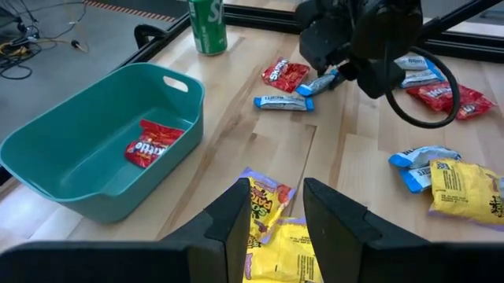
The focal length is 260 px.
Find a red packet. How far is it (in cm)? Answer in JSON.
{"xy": [160, 136], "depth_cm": 34.9}
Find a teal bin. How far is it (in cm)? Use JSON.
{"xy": [61, 154], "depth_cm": 32.1}
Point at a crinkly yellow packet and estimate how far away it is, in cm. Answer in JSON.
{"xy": [272, 195], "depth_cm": 29.1}
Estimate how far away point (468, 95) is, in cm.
39.6
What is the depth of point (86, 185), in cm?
31.9
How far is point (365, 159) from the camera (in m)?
0.34
